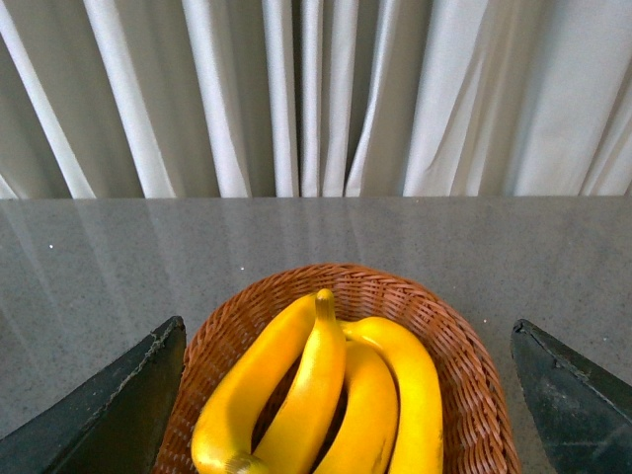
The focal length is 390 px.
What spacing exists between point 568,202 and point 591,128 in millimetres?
118

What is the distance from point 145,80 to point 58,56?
13.5cm

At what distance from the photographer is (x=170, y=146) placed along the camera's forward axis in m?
0.644

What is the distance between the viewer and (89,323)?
0.433m

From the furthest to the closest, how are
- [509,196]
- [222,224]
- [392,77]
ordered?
[509,196], [222,224], [392,77]

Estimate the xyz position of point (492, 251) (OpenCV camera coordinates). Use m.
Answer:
(0.237, 0.013, 0.526)

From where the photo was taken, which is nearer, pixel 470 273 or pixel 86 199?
pixel 470 273

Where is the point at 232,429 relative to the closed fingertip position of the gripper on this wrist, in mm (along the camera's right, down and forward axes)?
(-62, 100, 154)

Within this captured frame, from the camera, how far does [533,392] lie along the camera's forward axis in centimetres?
9.1

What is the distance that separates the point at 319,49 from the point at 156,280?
37.2 cm

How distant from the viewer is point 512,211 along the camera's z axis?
61.3cm

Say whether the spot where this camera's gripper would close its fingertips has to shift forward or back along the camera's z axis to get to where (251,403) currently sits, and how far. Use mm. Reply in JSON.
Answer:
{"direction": "forward", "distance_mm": 185}

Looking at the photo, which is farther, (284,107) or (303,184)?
(303,184)

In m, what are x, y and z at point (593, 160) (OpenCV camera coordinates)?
(0.436, -0.127, 0.610)

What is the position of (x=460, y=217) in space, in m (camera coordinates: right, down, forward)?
(0.221, -0.036, 0.600)

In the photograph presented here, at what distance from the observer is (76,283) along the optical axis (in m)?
0.492

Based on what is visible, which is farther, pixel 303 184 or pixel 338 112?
pixel 303 184

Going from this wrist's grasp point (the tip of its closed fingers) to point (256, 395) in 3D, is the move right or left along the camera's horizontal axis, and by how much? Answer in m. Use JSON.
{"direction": "left", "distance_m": 0.053}

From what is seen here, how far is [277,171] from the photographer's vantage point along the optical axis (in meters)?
0.653

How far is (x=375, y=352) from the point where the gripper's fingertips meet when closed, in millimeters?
248

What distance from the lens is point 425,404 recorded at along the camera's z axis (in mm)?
278

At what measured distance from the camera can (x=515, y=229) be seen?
56.9 cm

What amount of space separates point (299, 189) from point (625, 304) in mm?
472

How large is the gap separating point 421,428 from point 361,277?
0.157 meters

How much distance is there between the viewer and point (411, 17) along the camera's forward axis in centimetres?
52.0

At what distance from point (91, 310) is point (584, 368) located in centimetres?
48.9

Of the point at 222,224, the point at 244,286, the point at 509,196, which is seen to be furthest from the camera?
the point at 509,196
